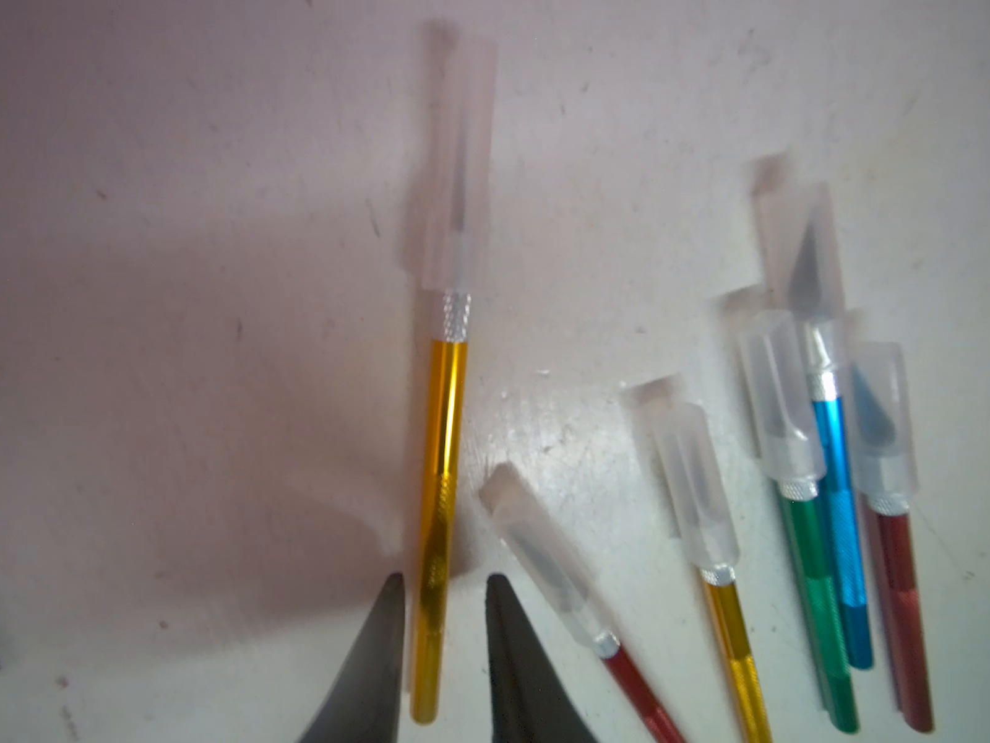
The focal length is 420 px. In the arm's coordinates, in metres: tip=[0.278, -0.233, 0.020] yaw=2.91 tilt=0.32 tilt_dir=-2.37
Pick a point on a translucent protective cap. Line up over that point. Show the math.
Translucent protective cap: at (783, 408)
Going straight down, the gripper lands at: (440, 582)
Gap right in the image ≈ 0.083 m
Gap up in the image ≈ 0.038 m
Image right, in the arm's axes = (cos(yaw), sin(yaw)) = (cos(2.91), sin(2.91)) = (-0.973, 0.230)
Image up, in the arm's axes = (-sin(yaw), cos(yaw)) = (-0.230, -0.973)
Move = gap right × image right + gap up × image up = 0.083 × (-0.973, 0.230) + 0.038 × (-0.230, -0.973) = (-0.089, -0.018) m
New position = tip + move = (0.278, -0.233) + (-0.089, -0.018) = (0.189, -0.251) m
Length of the move = √((-0.089)² + (-0.018)²) = 0.091 m
Lined up before the move (within 0.02 m)? 0.091 ≥ 0.02, so no
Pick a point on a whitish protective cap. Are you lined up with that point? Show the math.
Whitish protective cap: at (882, 431)
Going straight down, the gripper lands at: (440, 582)
Gap right in the image ≈ 0.114 m
Gap up in the image ≈ 0.031 m
Image right, in the arm's axes = (cos(yaw), sin(yaw)) = (cos(2.91), sin(2.91)) = (-0.973, 0.230)
Image up, in the arm's axes = (-sin(yaw), cos(yaw)) = (-0.230, -0.973)
Move = gap right × image right + gap up × image up = 0.114 × (-0.973, 0.230) + 0.031 × (-0.230, -0.973) = (-0.118, -0.004) m
New position = tip + move = (0.278, -0.233) + (-0.118, -0.004) = (0.160, -0.237) m
Length of the move = √((-0.118)² + (-0.004)²) = 0.118 m
Lined up (within 0.02 m)? 0.118 ≥ 0.02, so no
